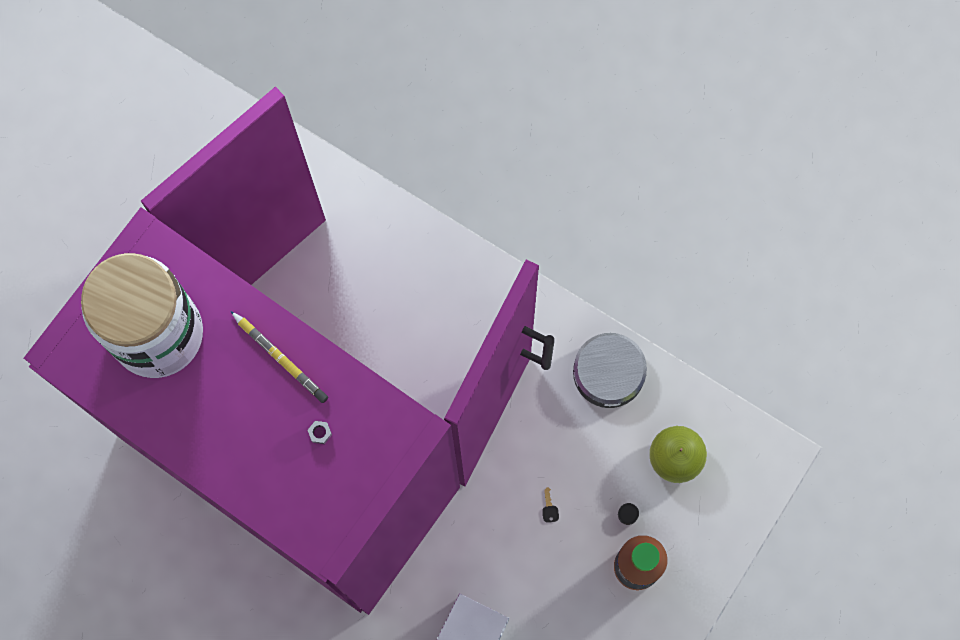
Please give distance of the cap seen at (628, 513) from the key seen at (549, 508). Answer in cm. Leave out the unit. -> 9
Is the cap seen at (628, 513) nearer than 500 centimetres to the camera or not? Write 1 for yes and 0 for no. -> 1
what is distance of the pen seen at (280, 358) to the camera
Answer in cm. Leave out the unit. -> 175
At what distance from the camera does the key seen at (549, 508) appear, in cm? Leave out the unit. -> 217
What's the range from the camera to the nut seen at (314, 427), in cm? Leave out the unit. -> 173
